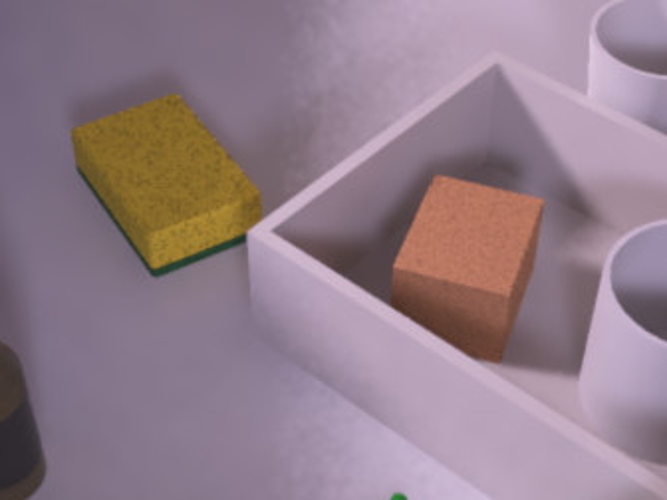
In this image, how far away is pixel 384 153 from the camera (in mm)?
698

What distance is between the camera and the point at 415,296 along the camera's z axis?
0.67m

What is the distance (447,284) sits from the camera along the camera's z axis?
2.145ft

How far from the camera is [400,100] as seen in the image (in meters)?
0.84

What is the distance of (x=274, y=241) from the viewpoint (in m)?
0.64

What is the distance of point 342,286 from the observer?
24.42 inches

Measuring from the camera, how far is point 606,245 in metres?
0.75

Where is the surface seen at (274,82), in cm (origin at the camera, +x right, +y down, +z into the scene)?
(-3.7, -10.7, 85.6)

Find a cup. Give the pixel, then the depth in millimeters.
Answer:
(662, 48), 765 millimeters

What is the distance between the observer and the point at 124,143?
76.1cm

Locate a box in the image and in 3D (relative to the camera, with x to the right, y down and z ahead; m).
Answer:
[467,264], at (0.067, 0.007, 0.659)
